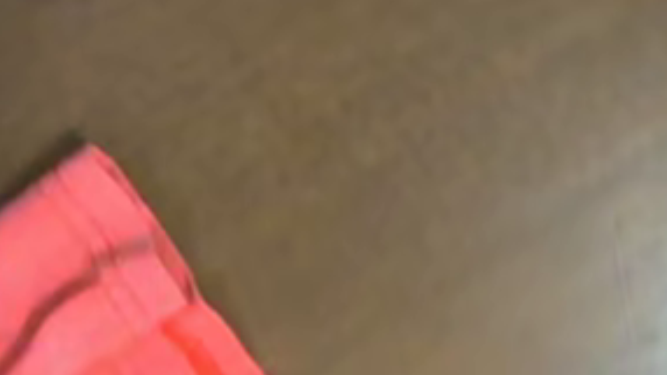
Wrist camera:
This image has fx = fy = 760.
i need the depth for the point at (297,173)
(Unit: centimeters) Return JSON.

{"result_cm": 24.4}

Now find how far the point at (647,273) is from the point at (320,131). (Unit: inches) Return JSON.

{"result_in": 4.6}

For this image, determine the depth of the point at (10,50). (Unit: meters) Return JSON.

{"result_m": 0.249}

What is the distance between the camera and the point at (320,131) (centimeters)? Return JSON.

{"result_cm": 24.3}

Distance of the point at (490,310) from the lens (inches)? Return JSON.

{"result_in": 9.5}

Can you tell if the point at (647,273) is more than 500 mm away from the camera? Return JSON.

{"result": false}

